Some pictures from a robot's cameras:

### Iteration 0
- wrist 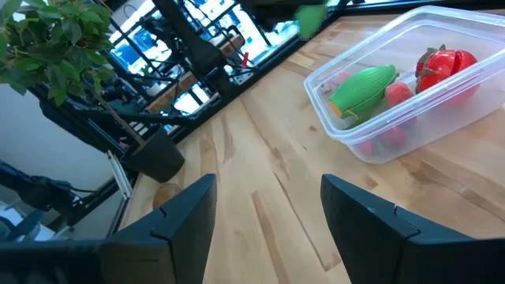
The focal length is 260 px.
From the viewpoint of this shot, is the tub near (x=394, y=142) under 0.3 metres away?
yes


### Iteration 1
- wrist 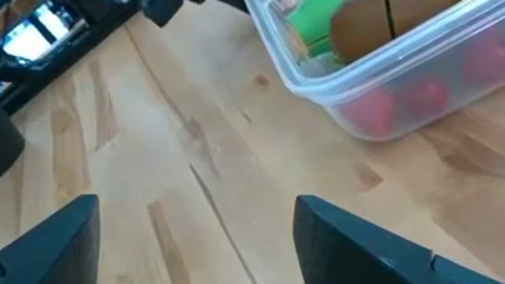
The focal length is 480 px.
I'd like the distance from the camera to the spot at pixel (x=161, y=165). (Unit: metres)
0.382 metres

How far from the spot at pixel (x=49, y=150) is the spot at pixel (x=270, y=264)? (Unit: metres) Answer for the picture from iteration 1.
0.347 metres

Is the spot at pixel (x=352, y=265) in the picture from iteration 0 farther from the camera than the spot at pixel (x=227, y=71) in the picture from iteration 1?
no

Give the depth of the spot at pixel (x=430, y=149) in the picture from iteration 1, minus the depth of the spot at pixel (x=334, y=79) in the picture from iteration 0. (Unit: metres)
-0.085 metres

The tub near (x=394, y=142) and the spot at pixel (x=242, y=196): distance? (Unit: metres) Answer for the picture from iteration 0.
0.215 metres

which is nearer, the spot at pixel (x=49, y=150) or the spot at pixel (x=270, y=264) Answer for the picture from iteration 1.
the spot at pixel (x=270, y=264)

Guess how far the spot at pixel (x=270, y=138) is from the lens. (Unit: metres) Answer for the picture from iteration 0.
0.445 metres

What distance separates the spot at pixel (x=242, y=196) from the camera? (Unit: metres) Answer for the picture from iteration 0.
0.373 metres

